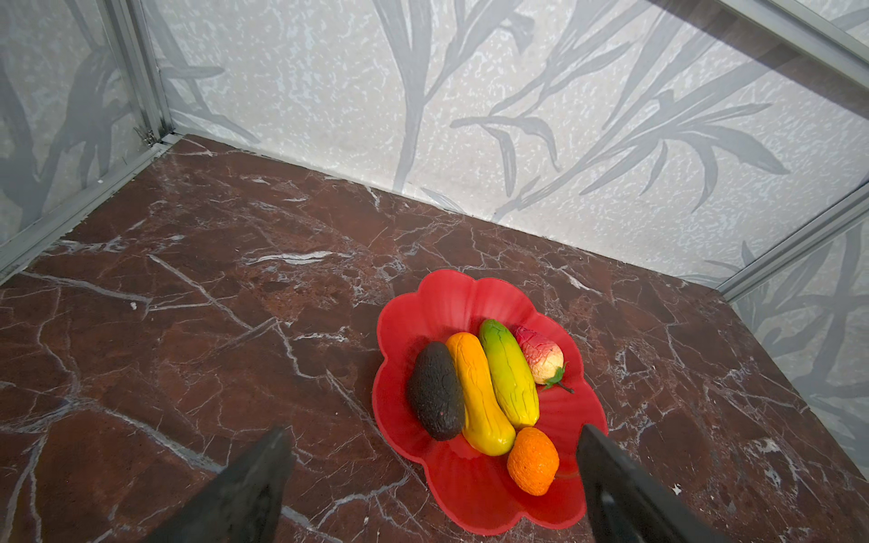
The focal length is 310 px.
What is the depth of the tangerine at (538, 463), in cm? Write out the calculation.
True span ≈ 4.2 cm
Edges: (510, 452), (556, 470)
Span in the image = √((556 - 510)² + (470 - 452)²) = 49 px
Distance from the camera = focal length · true span / span in the image = 310 · 4.2 / 49 = 26.6 cm
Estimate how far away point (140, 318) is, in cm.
28.8
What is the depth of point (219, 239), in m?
0.371
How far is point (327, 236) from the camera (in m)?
0.428
